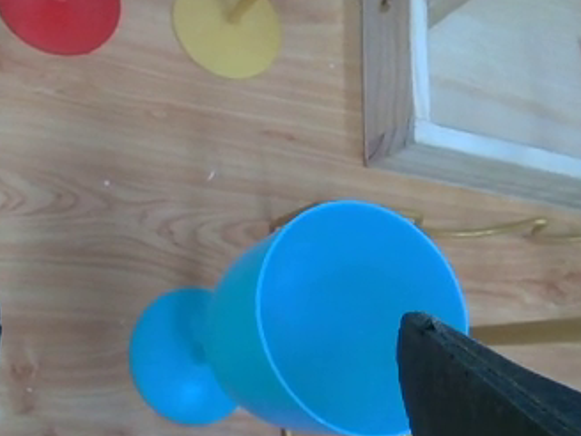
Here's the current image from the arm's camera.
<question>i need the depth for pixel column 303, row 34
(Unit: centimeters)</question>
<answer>47.3 centimeters.</answer>
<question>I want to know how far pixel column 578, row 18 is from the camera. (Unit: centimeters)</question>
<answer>60.6 centimeters.</answer>
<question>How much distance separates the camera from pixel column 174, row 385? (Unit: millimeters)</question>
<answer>365 millimeters.</answer>
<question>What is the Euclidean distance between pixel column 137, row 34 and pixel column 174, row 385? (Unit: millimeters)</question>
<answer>209 millimeters.</answer>
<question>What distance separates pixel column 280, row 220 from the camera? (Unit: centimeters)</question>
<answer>42.4 centimeters.</answer>
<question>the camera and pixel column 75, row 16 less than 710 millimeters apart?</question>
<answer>Yes.</answer>
